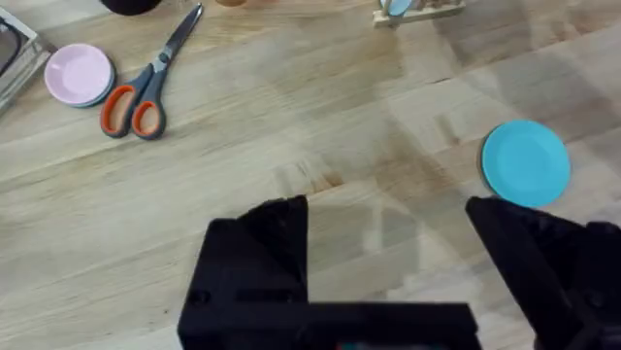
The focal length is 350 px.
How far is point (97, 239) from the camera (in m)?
0.425
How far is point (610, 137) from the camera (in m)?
0.474
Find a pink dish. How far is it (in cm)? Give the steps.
Pixel: (79, 74)
Edge pixels: (53, 54), (106, 96)
Span in pixels = √((106 - 53)² + (96 - 54)²) = 68 px
Actual span ≈ 8.5 cm
Depth = focal length × actual span / span in pixels = 350 × 8.5 / 68 = 43.8 cm
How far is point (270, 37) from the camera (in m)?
0.478
